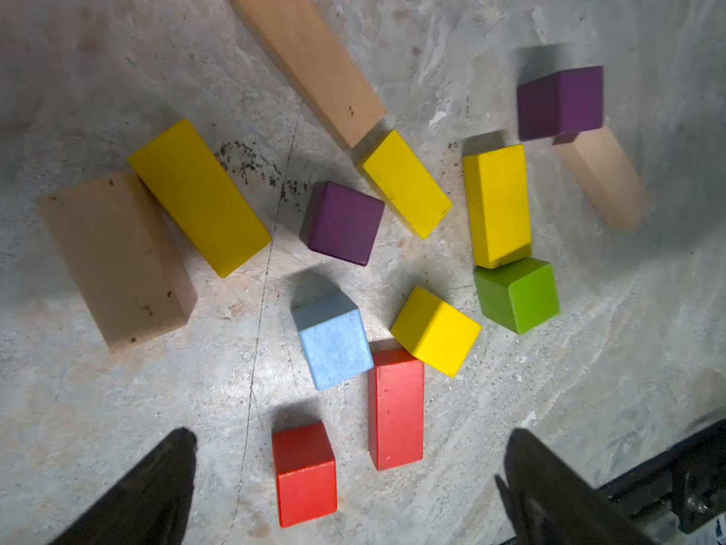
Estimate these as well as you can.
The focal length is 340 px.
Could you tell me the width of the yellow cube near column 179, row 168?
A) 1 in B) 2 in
A) 1 in
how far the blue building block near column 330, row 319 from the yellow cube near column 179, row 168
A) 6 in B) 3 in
B) 3 in
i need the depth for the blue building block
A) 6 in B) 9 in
A) 6 in
